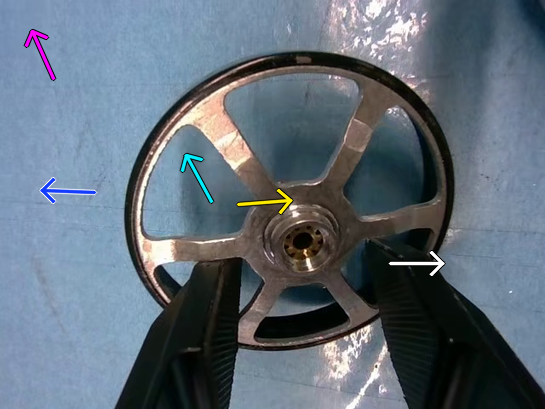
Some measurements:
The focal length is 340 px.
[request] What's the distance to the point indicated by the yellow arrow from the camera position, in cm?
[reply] 9.0
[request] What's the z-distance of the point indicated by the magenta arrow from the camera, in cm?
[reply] 12.0
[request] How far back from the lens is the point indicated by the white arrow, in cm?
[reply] 11.0
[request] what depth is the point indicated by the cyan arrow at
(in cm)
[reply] 11.9
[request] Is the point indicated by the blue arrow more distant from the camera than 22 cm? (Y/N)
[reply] N.
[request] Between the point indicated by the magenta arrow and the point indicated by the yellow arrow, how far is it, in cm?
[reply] 11.4
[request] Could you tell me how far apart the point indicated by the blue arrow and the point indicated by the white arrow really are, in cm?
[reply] 15.3
